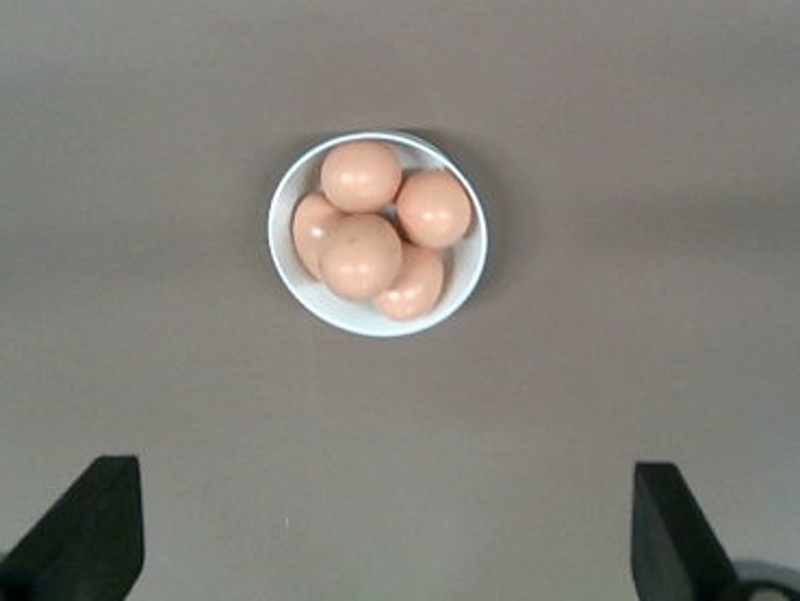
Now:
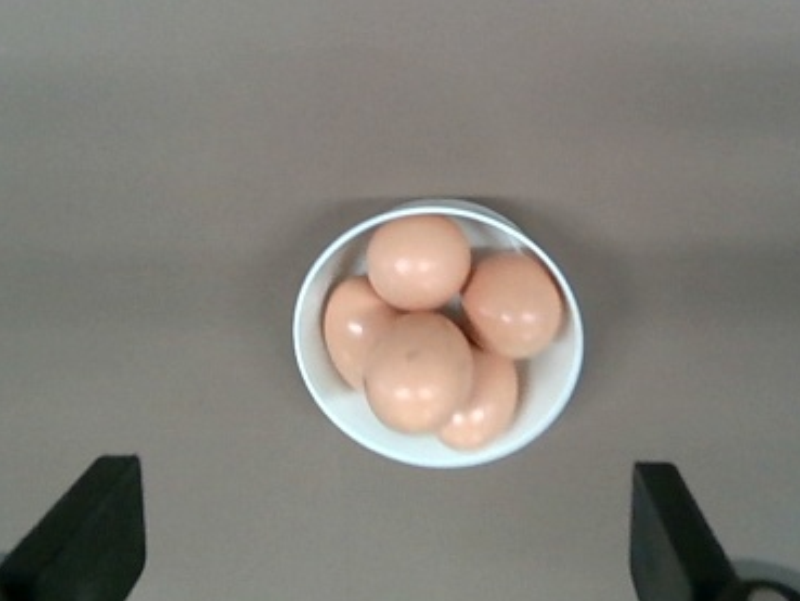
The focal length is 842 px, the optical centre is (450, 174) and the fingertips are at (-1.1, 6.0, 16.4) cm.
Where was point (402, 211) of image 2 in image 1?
[346, 137]
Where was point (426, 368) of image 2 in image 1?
[363, 250]
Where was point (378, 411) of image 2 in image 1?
[331, 287]
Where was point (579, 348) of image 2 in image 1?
[485, 238]
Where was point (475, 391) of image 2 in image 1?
[405, 272]
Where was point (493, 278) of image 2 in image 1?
[418, 188]
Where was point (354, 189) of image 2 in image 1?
[313, 126]
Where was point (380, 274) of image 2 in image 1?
[331, 186]
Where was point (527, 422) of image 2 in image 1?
[451, 298]
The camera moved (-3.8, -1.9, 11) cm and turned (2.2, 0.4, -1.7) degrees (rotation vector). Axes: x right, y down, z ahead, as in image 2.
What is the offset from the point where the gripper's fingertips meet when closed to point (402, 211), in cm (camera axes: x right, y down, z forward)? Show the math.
In image 1: (346, 137)
Lens distortion: small
With the camera's turn undone = (346, 137) rotated by (-2.2, -0.4, 1.7) degrees = (341, 166)
Shift in x = 341 - 402 = -61 px
Pixels from centre = 341 - 450 = -109 px
Depth = (focal length * move right - pixels from centre * move ahead) / shift = (842 * (-3.8) - (-109) * 11) / (-61) = (-3199.6 - (-1199)) / (-61) = -2000.6 / (-61) = 32.8 cm
Right of the camera = (x - centre x) * depth / focal length = (402 - 450) * 32.8 / 842 = -1.9 cm
Down from the camera = (y - centre y) * depth / focal length = (211 - 174) * 32.8 / 842 = 1.4 cm
Offset = (right, down, depth) - fingertips = (-1.9, 1.4, 32.8) - (-1.1, 6.0, 16.4) = (-0.8, -4.6, 16.4) cm
Between the fingers? no
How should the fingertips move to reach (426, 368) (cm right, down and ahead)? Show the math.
In image 1: (363, 250)
Lens distortion: small
With the camera's turn undone = (363, 250) rotated by (-2.2, -0.4, 1.7) degrees = (354, 280)
Shift in y = 280 - 368 = -88 px
Pixels from centre = 280 - 174 = 106 px
Depth = (focal length * move down - pixels from centre * move ahead) / shift = (842 * (-1.9) - 106 * 11) / (-88) = (-1599.8 - 1166) / (-88) = -2765.8 / (-88) = 31.4 cm
Right of the camera = (x - centre x) * depth / focal length = (426 - 450) * 31.4 / 842 = -0.9 cm
Down from the camera = (y - centre y) * depth / focal length = (368 - 174) * 31.4 / 842 = 7.2 cm
Offset = (right, down, depth) - fingertips = (-0.9, 7.2, 31.4) - (-1.1, 6.0, 16.4) = (0.2, 1.2, 15.0) cm
Between the fingers? no
